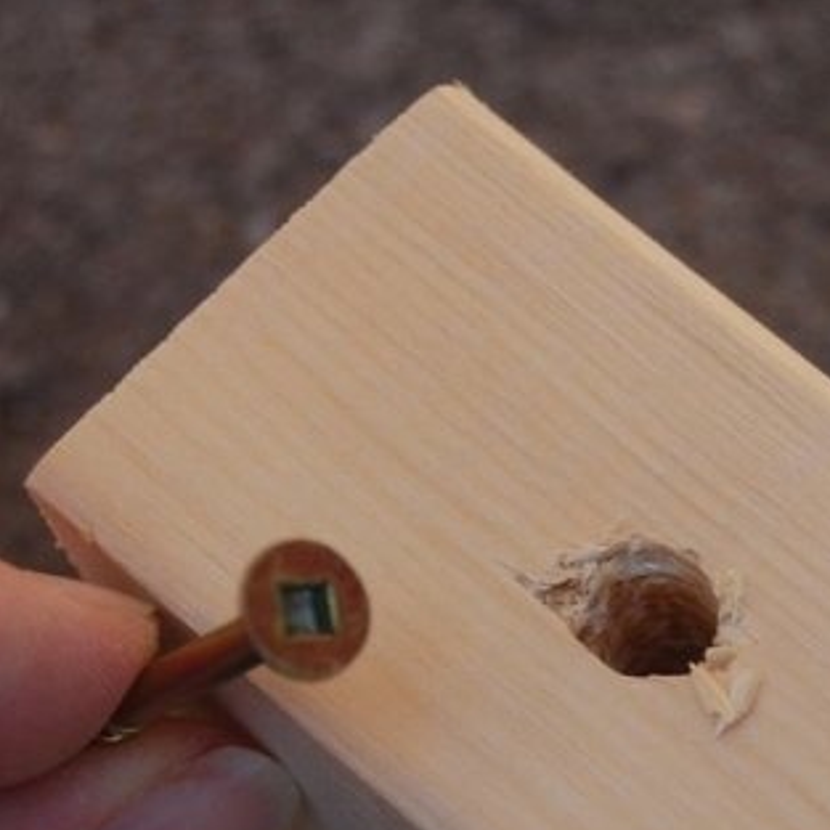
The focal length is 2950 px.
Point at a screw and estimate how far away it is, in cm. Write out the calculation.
Position in the image: (266, 629)
Opposite edges: (104, 730), (356, 579)
Apparent size = √((356 - 104)² + (730 - 579)²) = 294 px
Real size ≈ 1.9 cm
Distance = focal length × real size / apparent size = 2950 × 1.9 / 294 = 19.1 cm
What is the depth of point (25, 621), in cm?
20.6
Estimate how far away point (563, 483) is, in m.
0.202
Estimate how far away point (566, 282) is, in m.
0.208
